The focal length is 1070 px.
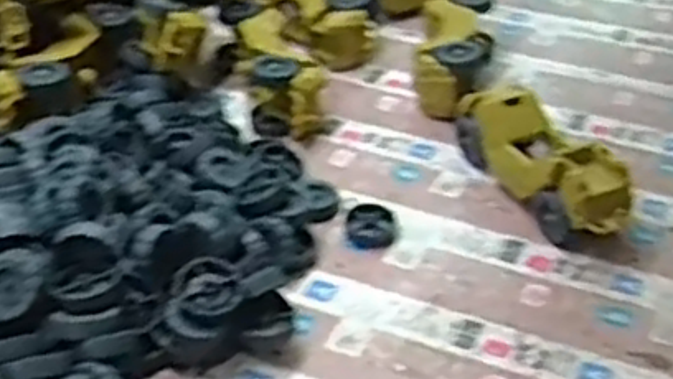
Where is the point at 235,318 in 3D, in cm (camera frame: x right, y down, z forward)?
(-6.1, 7.8, 65.1)

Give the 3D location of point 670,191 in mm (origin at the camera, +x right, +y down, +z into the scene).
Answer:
(250, 2, 795)

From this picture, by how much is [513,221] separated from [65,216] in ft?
1.052

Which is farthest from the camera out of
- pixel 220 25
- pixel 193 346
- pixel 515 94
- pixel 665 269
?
pixel 220 25

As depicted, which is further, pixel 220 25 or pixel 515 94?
pixel 220 25

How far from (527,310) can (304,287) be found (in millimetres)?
150

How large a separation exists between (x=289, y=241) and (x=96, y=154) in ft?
0.471

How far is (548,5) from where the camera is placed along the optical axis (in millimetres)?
1028

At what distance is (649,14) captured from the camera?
99.4 cm

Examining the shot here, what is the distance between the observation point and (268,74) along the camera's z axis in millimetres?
839

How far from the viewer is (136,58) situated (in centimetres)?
89.7

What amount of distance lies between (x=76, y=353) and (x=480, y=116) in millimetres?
356

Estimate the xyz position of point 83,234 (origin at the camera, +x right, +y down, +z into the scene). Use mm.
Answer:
(-151, 27, 650)

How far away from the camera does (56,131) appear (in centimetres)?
76.7

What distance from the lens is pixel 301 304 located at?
720 millimetres

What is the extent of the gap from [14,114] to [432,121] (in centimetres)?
33.3

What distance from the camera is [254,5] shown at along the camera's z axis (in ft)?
3.084

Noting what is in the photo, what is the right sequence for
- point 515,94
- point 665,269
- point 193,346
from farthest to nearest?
1. point 515,94
2. point 665,269
3. point 193,346

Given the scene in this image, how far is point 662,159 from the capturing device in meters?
0.832

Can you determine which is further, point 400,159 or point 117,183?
point 400,159

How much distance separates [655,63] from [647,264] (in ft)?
0.861

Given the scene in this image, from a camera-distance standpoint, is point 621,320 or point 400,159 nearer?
point 621,320

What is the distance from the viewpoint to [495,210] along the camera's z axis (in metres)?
0.801
